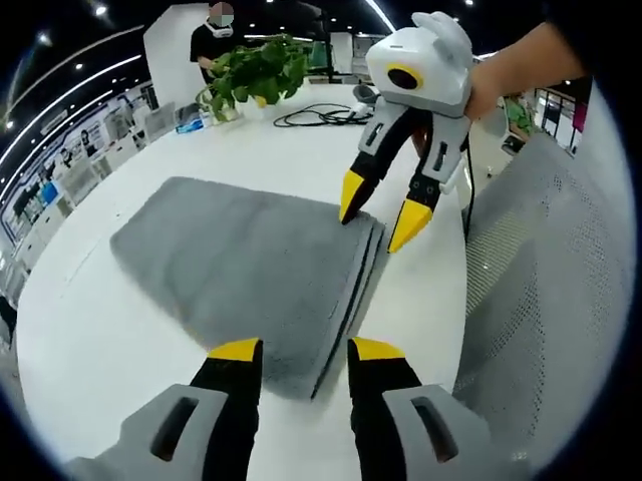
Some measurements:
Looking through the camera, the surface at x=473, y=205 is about 0.220 m away.
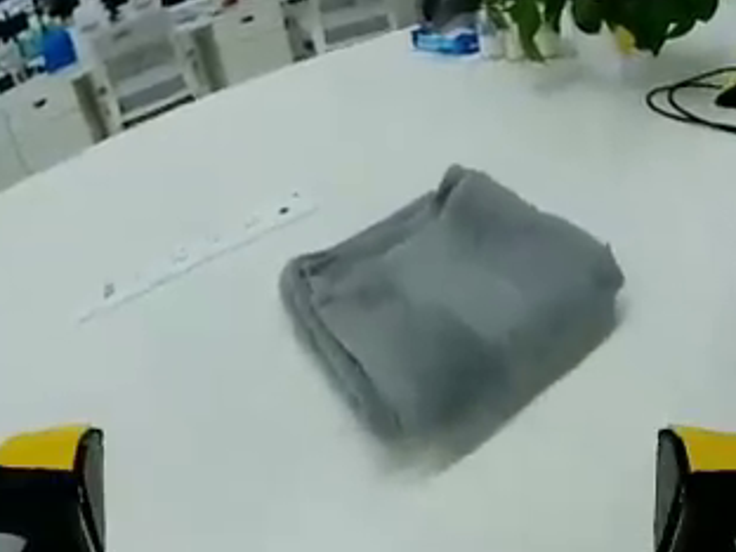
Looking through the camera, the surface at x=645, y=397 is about 0.255 m away.
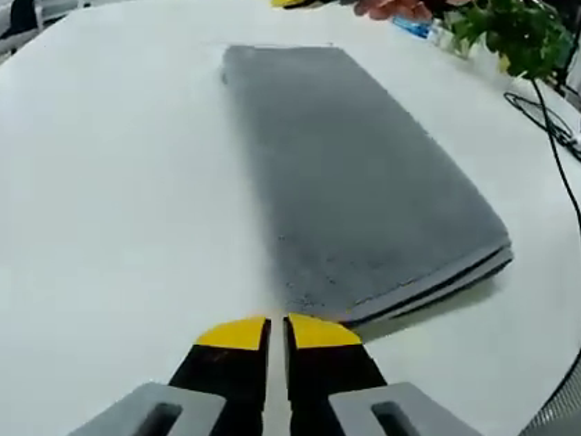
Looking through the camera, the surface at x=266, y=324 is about 0.104 m away.
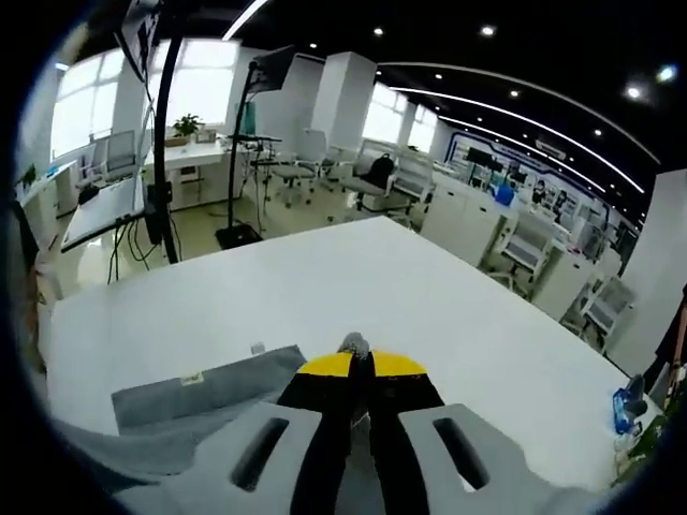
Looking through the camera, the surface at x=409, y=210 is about 3.106 m away.
